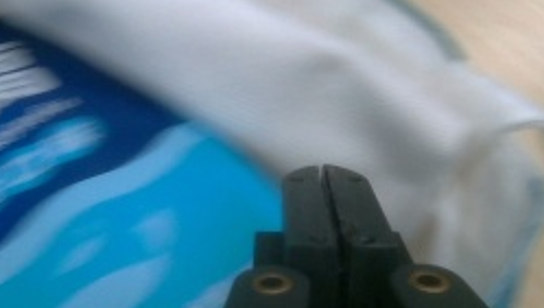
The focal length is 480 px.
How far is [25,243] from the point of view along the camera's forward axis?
125 mm

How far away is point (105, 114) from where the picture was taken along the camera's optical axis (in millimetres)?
152

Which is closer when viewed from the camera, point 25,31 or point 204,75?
point 204,75

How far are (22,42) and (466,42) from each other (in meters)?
0.228

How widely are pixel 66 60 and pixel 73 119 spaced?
2.9 cm

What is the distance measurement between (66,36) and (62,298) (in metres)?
0.089

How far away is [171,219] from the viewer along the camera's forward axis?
12.9 centimetres

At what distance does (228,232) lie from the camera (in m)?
0.127

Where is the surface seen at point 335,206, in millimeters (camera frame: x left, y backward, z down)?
(-12, -88, 10)

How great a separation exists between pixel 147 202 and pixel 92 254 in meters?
0.020

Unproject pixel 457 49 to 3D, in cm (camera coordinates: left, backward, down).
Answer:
(-10.6, -27.2, -6.0)

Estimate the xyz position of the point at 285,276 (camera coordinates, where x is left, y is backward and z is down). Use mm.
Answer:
(-2, -71, 19)

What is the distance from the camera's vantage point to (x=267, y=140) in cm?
13.7

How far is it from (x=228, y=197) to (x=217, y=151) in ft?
0.057

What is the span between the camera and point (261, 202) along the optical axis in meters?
0.135

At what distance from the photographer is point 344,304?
0.077 meters

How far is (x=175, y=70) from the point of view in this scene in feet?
0.488

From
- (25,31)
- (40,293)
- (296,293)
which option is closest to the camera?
(296,293)

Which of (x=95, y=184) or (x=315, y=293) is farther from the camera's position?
(x=95, y=184)

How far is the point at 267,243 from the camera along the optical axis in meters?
0.085

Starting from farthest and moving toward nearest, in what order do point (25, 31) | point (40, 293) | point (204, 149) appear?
1. point (25, 31)
2. point (204, 149)
3. point (40, 293)

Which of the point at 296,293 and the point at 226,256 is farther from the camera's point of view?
the point at 226,256
